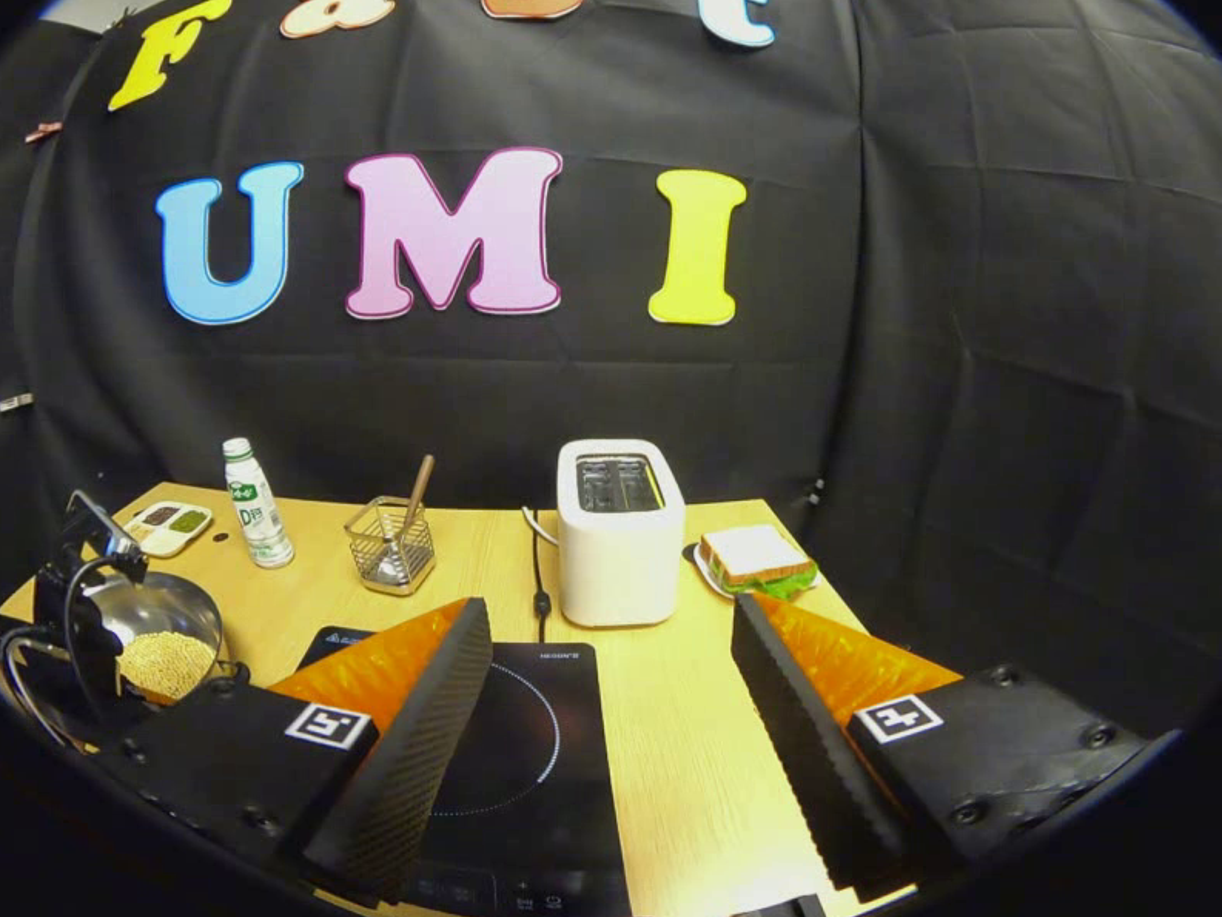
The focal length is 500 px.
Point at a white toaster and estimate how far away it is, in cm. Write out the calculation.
Position in the image: (623, 513)
Edge pixels: (559, 534), (684, 530)
Apparent size = √((684 − 559)² + (534 − 530)²) = 125 px
Actual size ≈ 12.1 cm
Distance = focal length × actual size ÷ apparent size = 500 × 12.1 ÷ 125 = 48.4 cm
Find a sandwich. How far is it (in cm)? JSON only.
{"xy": [752, 560], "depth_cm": 54.2}
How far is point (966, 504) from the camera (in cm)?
73.2
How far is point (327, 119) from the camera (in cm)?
66.4
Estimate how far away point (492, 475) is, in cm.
91.3
